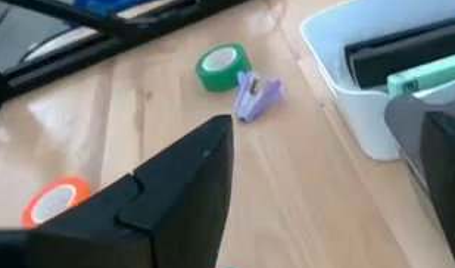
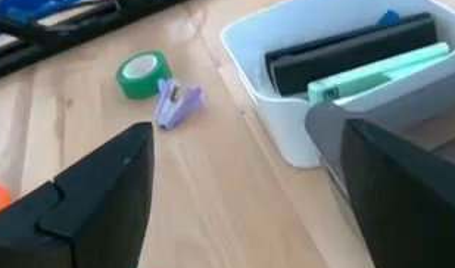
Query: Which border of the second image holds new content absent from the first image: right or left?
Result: right
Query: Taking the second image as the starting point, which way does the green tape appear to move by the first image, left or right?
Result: right
